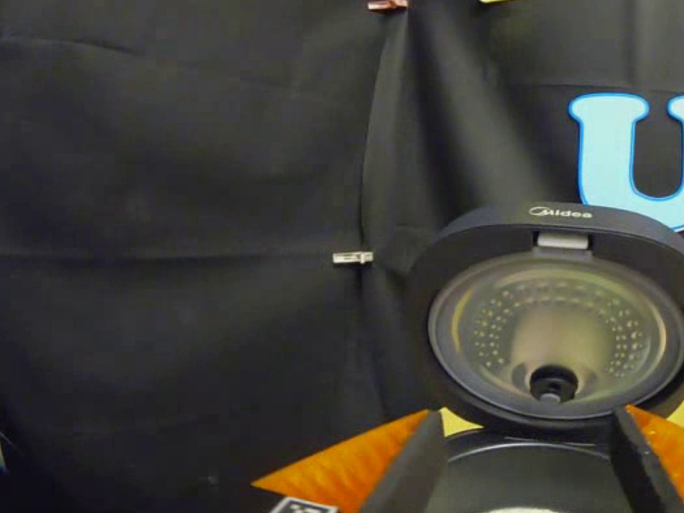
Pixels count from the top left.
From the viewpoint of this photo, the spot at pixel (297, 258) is 36.1 inches away.
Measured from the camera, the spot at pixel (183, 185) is 28.8 inches away.
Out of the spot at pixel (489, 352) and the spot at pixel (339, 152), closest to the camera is the spot at pixel (489, 352).
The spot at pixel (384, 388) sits 42.6 inches from the camera.
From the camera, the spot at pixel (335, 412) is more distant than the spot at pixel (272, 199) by 5.6 inches.
